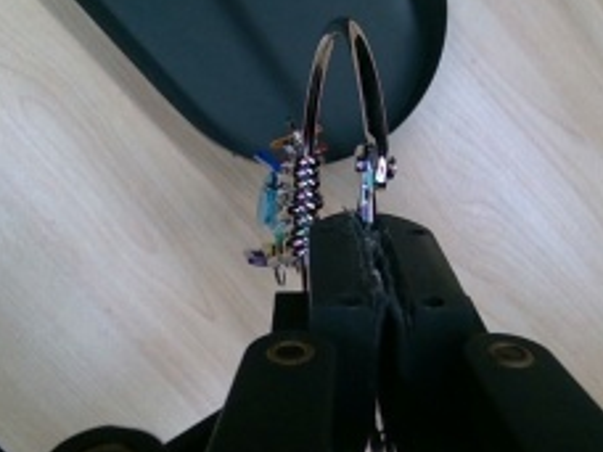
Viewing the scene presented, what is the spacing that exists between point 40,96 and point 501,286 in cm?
27.5

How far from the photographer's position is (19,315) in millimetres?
310

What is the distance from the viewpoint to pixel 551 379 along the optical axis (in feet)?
0.22

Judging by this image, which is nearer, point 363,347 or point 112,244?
point 363,347

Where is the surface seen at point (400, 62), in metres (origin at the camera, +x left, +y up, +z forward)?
(-0.055, 0.090, 0.316)

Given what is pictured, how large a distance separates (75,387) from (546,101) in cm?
31.0

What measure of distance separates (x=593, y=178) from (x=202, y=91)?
23.2cm

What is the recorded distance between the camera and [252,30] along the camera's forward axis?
30.9 centimetres

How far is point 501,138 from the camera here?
1.079ft

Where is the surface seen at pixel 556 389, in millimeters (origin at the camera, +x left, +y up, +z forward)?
(-30, -19, 65)

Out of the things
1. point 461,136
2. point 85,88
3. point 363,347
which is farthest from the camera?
point 461,136

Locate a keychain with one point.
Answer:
(350,96)

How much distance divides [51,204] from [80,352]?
3.21 inches

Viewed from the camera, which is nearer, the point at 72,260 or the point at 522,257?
the point at 72,260

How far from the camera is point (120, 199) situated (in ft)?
1.02

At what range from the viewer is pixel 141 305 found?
31.6 centimetres

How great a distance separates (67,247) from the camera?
0.31m

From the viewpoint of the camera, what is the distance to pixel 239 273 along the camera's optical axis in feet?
1.05
